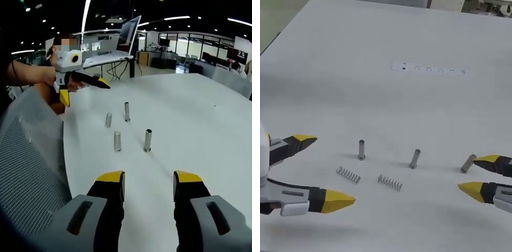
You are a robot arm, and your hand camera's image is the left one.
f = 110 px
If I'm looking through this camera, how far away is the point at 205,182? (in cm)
I'd estimate 15.9cm.
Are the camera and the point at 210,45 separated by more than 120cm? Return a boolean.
True
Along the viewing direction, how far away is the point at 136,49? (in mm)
It's roughly 4856mm from the lens.
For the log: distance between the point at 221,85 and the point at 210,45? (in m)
I'd say 5.118m.
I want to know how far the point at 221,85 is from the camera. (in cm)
Maybe 67.6cm.
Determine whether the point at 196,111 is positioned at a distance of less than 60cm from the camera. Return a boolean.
True
